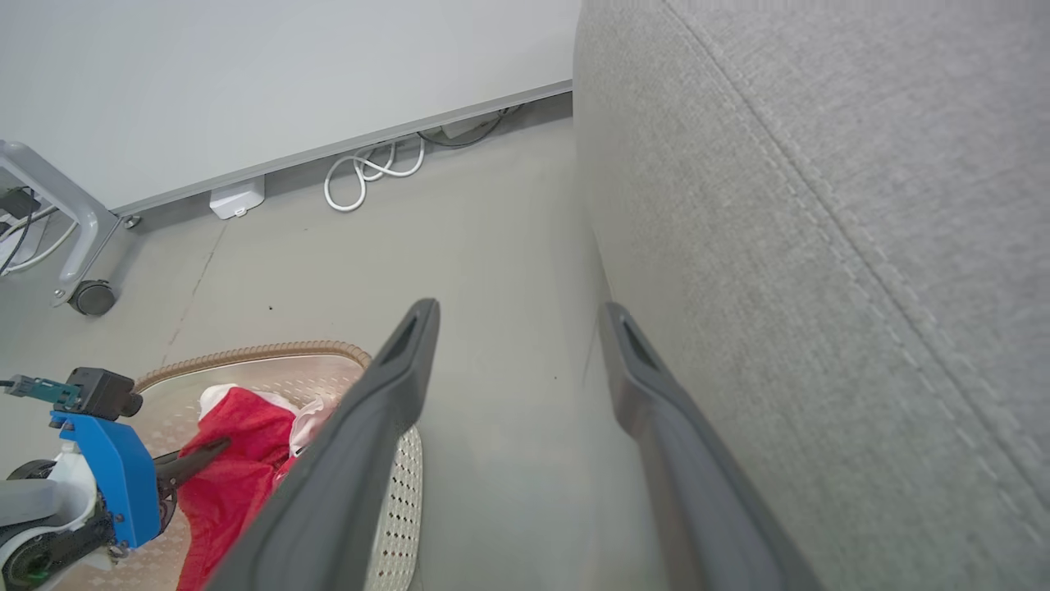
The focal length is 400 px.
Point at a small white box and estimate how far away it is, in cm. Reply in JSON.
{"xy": [235, 200], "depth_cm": 74.8}
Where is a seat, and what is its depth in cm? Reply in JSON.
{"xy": [821, 245], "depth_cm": 11.5}
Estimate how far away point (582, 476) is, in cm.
39.6
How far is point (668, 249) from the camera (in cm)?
18.5
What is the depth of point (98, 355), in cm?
62.3
